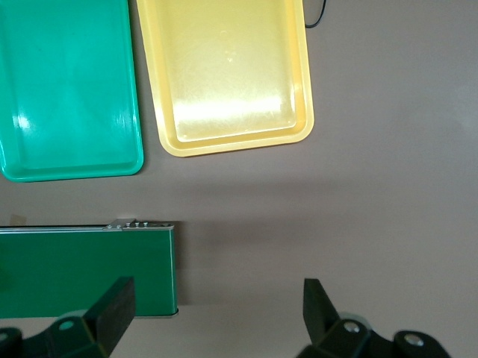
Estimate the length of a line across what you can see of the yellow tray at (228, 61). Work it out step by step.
Physical span ≈ 26.5 cm
Opposite edges: (150, 79), (308, 63)
Span in pixels = sqrt((308 - 150)^2 + (79 - 63)^2) = 159 px
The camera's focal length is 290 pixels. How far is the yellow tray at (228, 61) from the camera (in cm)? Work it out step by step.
Depth = focal length * physical span / span in pixels = 290 * 26.5 / 159 = 48.3 cm
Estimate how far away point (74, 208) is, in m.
0.53
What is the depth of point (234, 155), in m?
0.52
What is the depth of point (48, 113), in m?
0.51
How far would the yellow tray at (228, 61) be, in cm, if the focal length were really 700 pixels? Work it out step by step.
Depth = focal length * physical span / span in pixels = 700 * 26.5 / 159 = 116.7 cm
